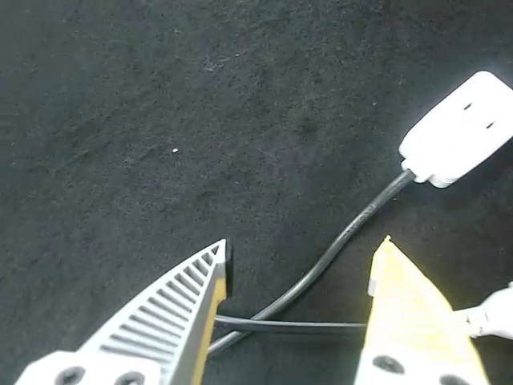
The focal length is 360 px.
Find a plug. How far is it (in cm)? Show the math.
Position in the image: (469, 124)
Edges: (437, 105), (484, 160)
Size in pixels = √((484 - 437)² + (160 - 105)²) = 72 px
Actual size ≈ 3.0 cm
Depth = focal length × actual size / size in pixels = 360 × 3.0 / 72 = 15.0 cm
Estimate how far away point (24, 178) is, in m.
0.189
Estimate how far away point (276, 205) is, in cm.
17.2
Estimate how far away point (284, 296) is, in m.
0.160
